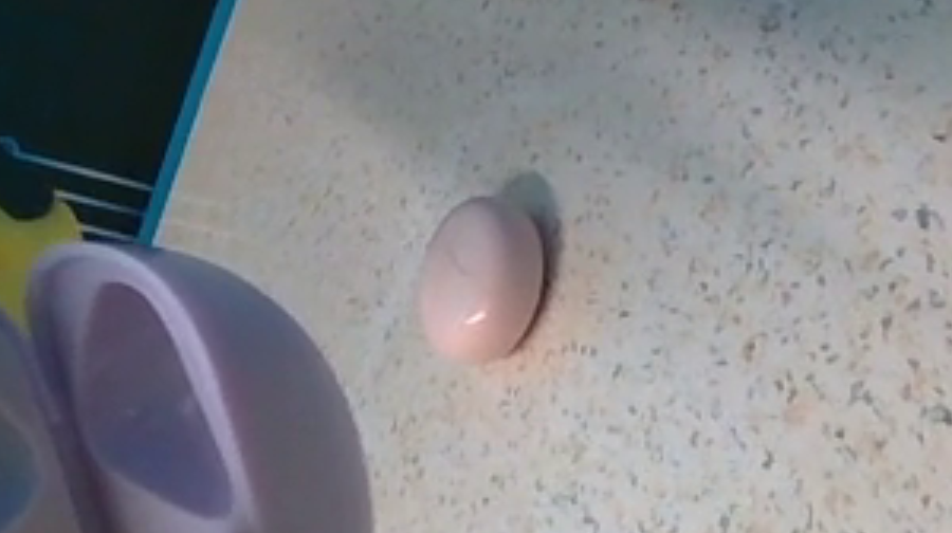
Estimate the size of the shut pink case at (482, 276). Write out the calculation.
True size ≈ 4.7 cm
Endpoints: (482, 198), (482, 363)
Apparent size = 363 - 198 = 165 px
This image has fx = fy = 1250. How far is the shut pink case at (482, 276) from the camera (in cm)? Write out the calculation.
Distance from the camera = focal length × true size / apparent size = 1250 × 4.7 / 165 = 35.6 cm
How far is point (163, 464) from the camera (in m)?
0.092
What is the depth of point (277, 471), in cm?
8.7
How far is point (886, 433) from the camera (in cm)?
23.5
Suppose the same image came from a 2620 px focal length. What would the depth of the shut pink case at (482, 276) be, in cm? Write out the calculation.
Distance from the camera = focal length × true size / apparent size = 2620 × 4.7 / 165 = 74.6 cm
